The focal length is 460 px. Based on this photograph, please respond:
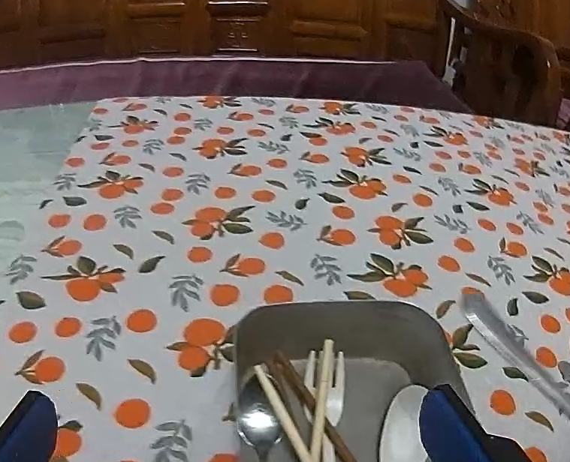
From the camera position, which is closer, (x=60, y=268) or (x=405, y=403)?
(x=405, y=403)

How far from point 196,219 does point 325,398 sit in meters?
0.217

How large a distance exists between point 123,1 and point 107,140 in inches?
32.37

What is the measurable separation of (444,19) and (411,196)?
971 millimetres

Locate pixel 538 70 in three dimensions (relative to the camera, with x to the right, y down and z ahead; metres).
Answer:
(0.494, -0.316, 0.760)

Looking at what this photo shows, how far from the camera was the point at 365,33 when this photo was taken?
120.9 centimetres

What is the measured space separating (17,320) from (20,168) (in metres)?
0.241

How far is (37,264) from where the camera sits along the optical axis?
13.43 inches

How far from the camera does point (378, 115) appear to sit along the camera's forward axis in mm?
640

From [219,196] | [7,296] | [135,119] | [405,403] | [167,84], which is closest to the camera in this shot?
[405,403]

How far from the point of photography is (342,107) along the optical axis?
2.119 feet

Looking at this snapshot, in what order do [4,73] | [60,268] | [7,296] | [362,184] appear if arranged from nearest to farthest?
[7,296]
[60,268]
[362,184]
[4,73]

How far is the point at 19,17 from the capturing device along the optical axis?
1073 millimetres

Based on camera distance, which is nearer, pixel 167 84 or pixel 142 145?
pixel 142 145

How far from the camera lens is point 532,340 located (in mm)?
325

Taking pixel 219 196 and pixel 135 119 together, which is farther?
pixel 135 119

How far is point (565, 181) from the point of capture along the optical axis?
560 millimetres

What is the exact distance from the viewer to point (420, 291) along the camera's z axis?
1.179 feet

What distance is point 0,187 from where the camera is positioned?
42.9 cm

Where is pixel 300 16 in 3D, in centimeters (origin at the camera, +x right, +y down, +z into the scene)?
(5.4, -59.3, 117.7)

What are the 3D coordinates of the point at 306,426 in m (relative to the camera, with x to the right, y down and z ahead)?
(0.014, 0.112, 0.250)

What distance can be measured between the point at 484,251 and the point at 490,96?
697 mm

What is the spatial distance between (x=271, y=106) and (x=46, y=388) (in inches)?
18.86
